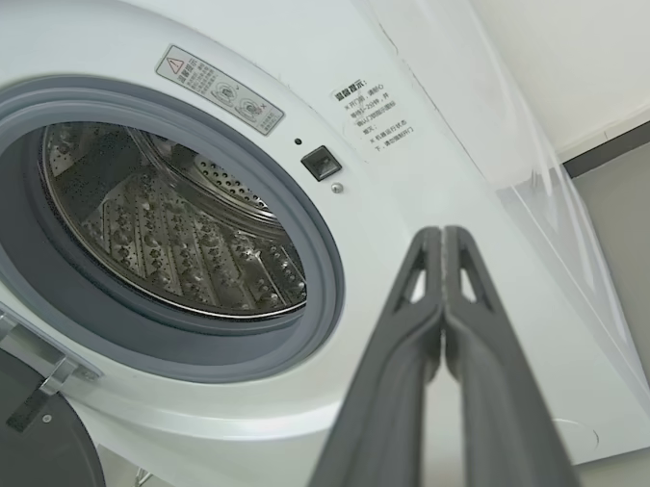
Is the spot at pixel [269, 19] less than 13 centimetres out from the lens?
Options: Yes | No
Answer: No
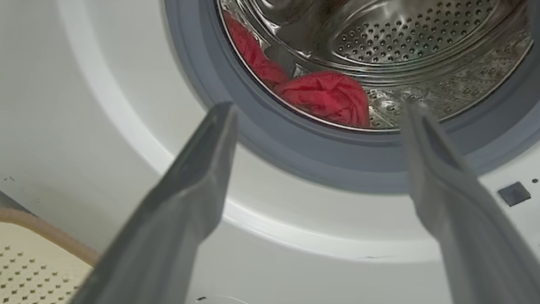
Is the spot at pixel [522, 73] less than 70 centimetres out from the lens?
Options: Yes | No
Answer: Yes
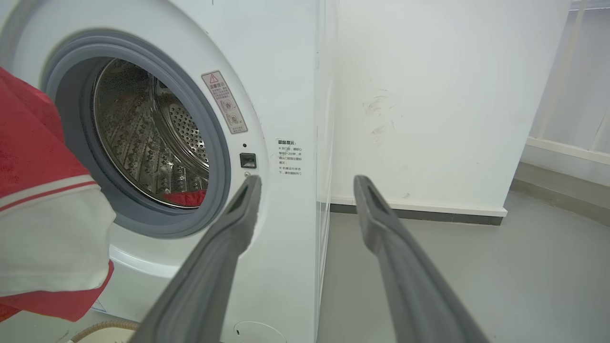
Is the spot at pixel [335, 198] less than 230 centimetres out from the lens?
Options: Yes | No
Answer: Yes
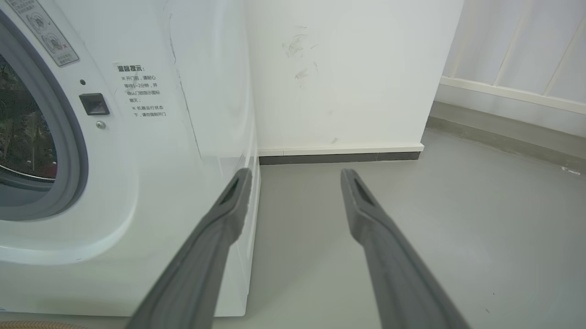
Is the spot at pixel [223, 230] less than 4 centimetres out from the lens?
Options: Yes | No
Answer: No
